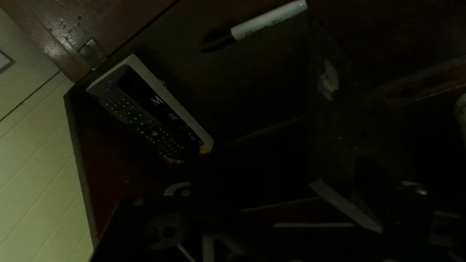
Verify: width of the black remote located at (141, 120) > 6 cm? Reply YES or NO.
YES
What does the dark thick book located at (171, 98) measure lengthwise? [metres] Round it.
0.18 m
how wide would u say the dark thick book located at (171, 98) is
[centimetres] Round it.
9 cm
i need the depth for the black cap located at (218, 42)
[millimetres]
326 mm
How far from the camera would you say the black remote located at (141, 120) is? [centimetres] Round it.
40 cm
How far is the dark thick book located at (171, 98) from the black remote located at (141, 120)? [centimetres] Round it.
6 cm
